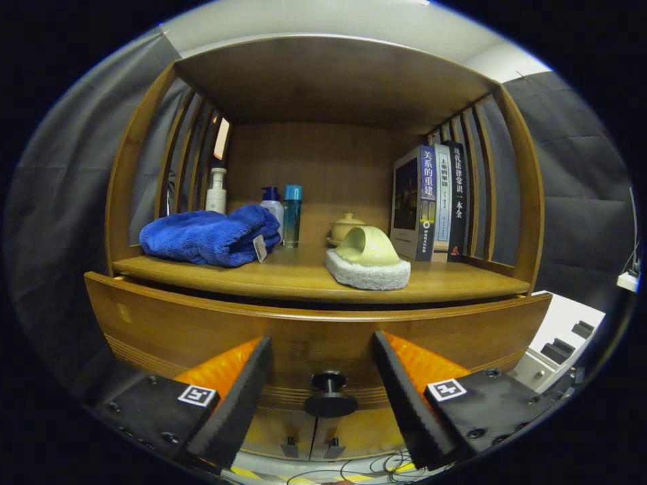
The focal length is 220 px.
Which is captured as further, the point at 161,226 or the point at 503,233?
the point at 503,233

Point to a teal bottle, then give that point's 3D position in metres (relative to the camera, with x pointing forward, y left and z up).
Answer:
[292, 214], at (0.480, 0.067, 0.071)

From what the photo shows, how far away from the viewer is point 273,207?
474mm

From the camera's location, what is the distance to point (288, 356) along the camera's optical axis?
138mm

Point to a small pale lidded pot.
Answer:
(346,227)

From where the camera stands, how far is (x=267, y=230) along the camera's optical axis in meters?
0.348

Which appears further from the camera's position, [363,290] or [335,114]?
[335,114]

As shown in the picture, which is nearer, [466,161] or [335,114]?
[466,161]

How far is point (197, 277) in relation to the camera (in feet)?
0.654

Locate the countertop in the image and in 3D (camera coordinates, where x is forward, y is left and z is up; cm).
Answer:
(302, 277), at (24.0, 2.3, -4.4)

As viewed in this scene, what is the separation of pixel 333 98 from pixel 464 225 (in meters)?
0.433

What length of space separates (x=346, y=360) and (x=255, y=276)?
0.138 m

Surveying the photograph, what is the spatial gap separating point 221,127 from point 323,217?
401 millimetres

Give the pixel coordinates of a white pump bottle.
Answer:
(216, 192)

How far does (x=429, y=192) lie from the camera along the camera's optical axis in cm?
37.5

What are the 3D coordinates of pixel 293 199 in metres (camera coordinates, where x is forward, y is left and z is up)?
(0.467, 0.065, 0.108)

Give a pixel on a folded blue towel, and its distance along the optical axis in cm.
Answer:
(211, 236), 22.5 cm

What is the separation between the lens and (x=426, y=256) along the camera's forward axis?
38.7cm

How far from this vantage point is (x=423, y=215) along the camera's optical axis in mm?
380

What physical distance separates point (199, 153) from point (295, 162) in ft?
0.858

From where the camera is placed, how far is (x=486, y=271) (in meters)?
0.300

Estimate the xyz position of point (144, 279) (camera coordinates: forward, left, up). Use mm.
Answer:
(195, 213, -47)
